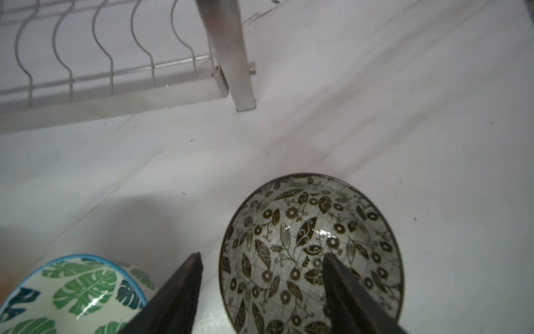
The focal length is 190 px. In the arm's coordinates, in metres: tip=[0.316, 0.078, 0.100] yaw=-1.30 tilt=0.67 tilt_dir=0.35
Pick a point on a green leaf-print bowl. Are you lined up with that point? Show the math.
Green leaf-print bowl: at (86, 294)
Spot straight below the gripper: (266, 238)
Offset right in the picture ≈ -0.157 m
Offset up in the picture ≈ -0.045 m
Picture right, in the arm's axes = (cos(yaw), sin(yaw)) = (cos(-1.30), sin(-1.30)) = (0.267, -0.964)
Picture up, in the arm's axes = (-sin(yaw), cos(yaw)) = (0.964, 0.267)
Move = offset right * picture right + offset up * picture up = -0.157 * (0.267, -0.964) + (-0.045) * (0.964, 0.267) = (-0.085, 0.139) m
Goal = tip + move = (0.316, 0.078) + (-0.085, 0.139) = (0.231, 0.217) m
Distance to move = sqrt((-0.085)^2 + 0.139^2) = 0.163 m
Lined up (within 0.02 m)? 0.163 >= 0.02, so no
